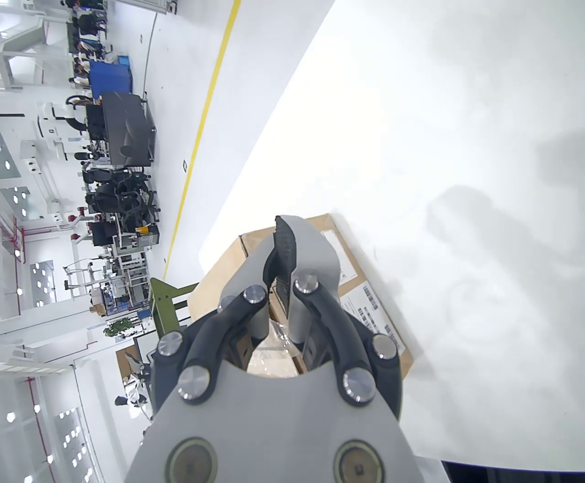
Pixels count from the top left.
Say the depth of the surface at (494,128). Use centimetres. roughly 17.7 cm
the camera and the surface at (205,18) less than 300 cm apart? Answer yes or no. yes
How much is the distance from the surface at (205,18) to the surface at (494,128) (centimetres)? roughly 239.5 cm
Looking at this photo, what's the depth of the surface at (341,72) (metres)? roughly 0.270 m
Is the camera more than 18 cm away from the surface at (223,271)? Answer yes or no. yes
